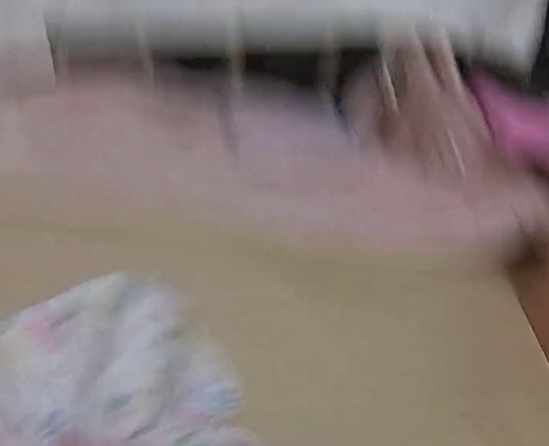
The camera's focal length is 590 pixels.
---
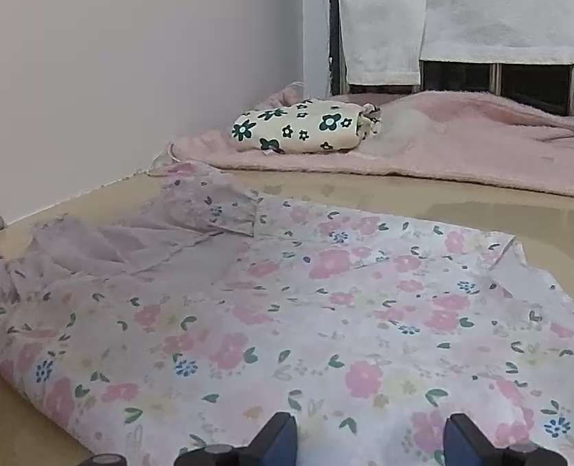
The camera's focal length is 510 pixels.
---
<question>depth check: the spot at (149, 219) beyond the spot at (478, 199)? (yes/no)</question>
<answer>No</answer>
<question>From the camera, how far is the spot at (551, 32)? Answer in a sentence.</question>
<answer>I'd estimate 64 centimeters.</answer>
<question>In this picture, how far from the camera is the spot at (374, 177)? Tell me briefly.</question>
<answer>Depth: 54 centimeters.</answer>
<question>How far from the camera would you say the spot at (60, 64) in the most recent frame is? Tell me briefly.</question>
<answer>Roughly 53 centimeters from the viewpoint.</answer>
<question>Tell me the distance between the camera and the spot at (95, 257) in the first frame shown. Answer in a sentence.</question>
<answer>The spot at (95, 257) in the first frame shown sits about 48 centimeters away.</answer>
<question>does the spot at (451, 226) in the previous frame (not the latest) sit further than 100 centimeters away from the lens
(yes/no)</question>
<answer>No</answer>
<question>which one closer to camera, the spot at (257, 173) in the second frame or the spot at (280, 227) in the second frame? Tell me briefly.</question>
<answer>Should be the spot at (280, 227) in the second frame.</answer>
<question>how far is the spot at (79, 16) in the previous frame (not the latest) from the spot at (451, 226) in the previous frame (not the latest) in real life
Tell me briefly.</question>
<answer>Estimated: 54 centimeters.</answer>
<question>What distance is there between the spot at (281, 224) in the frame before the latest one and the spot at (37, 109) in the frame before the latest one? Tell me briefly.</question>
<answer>Around 39 centimeters, point to point.</answer>
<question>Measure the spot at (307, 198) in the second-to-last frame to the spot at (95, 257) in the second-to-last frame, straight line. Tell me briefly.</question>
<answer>roughly 23 centimeters</answer>
